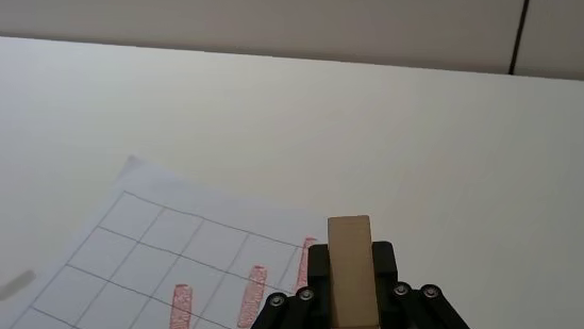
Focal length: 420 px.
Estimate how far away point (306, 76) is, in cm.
41.1
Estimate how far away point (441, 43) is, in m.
0.390
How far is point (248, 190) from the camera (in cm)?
33.2
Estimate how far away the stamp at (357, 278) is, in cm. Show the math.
True span ≈ 1.7 cm
Opposite edges: (331, 280), (374, 277)
Span in the image = √((374 − 331)² + (280 − 277)²) = 43 px
Distance from the camera = focal length × true span / span in the image = 420 × 1.7 / 43 = 16.6 cm
